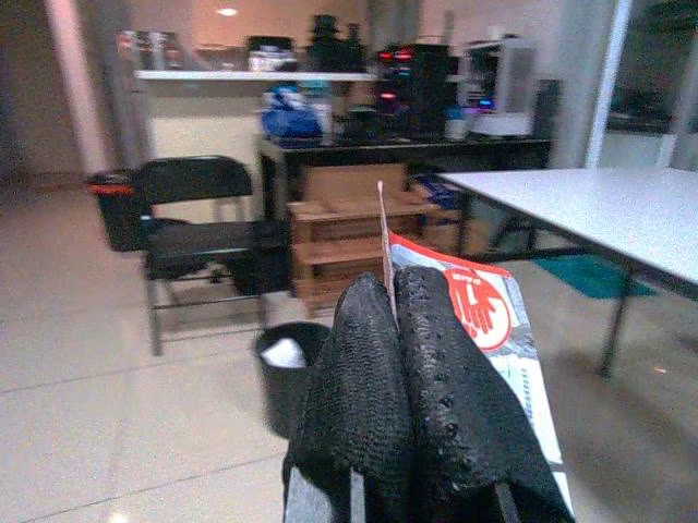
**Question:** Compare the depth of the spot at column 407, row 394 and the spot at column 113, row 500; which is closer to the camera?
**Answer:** The spot at column 407, row 394 is closer.

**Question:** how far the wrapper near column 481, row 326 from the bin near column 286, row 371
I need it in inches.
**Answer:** Straight line: 36.9 inches.

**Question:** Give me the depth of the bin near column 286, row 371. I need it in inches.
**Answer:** I'd estimate 39.5 inches.

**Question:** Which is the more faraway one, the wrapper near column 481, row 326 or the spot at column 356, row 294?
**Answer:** The wrapper near column 481, row 326 is further.

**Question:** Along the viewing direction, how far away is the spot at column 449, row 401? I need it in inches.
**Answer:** Looks like 2.4 inches.

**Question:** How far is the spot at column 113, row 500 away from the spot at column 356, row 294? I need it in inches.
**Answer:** Around 43.5 inches.

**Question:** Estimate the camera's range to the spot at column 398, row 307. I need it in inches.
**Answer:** 3.5 inches, roughly.

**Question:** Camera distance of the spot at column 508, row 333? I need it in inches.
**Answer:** It's roughly 4.7 inches from the lens.

